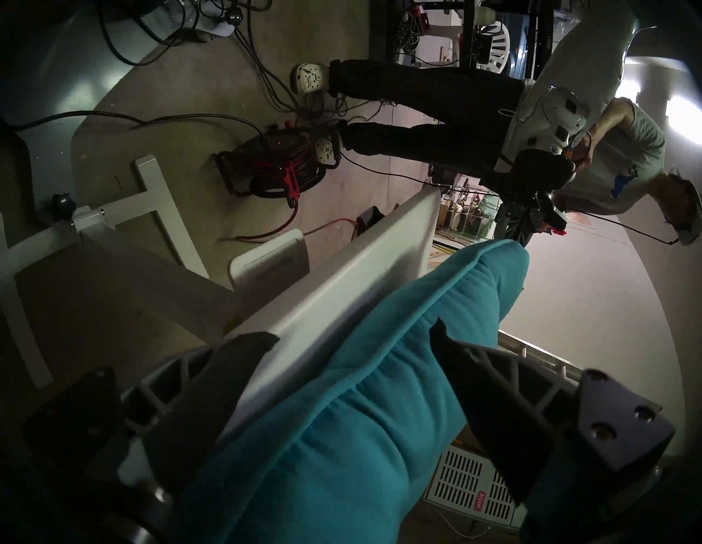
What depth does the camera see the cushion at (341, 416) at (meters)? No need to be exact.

Its depth is about 0.11 m.

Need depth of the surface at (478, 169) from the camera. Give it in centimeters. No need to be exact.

105 cm.

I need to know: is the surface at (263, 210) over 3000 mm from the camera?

no

